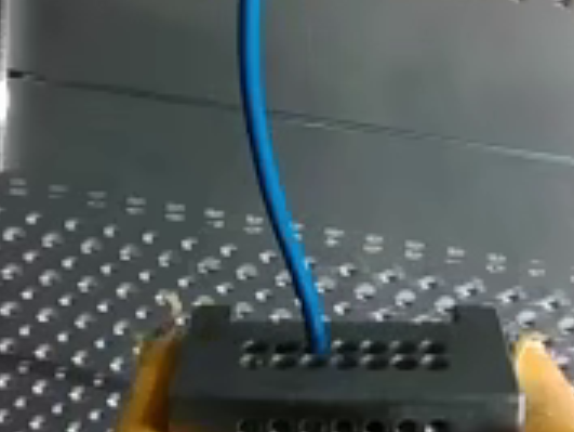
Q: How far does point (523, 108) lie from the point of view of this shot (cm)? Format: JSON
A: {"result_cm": 45.0}
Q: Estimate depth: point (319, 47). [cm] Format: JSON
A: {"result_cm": 45.8}
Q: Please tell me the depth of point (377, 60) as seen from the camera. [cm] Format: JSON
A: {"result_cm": 45.5}
